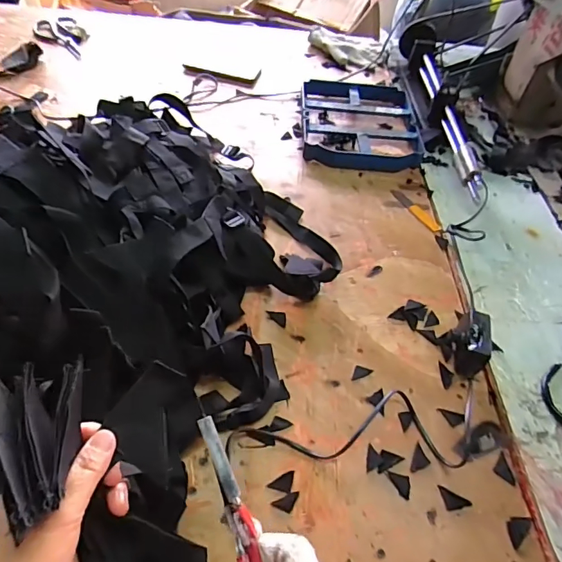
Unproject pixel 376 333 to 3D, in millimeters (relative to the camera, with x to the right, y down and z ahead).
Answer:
(126, 69, 592)

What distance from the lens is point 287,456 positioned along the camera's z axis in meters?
0.487

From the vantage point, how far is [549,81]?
2.663 feet

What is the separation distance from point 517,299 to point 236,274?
0.391m

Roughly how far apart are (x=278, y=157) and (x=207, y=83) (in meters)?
0.274

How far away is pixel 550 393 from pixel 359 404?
23.0 centimetres

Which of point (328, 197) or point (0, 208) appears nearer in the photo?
point (0, 208)

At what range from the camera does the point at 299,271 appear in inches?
23.97

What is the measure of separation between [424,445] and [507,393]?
124 millimetres

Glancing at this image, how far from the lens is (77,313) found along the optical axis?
1.406 feet

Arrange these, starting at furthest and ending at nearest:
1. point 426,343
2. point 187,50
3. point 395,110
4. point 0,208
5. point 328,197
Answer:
point 187,50 → point 395,110 → point 328,197 → point 426,343 → point 0,208

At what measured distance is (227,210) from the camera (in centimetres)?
59.9

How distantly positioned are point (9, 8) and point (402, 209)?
3.339ft

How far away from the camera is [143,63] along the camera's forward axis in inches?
37.98

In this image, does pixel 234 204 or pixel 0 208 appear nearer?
pixel 0 208

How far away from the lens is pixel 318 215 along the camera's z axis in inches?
28.13

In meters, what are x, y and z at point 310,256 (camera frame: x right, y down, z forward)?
(0.044, -0.035, 0.658)

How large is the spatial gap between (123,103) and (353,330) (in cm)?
54.0

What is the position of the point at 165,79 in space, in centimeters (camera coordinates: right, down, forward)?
(-24.1, -42.1, 94.0)

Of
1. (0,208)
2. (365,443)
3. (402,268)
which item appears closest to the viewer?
(0,208)

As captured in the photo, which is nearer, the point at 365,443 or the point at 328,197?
the point at 365,443

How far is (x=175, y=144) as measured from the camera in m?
0.637

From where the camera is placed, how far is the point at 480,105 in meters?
0.943
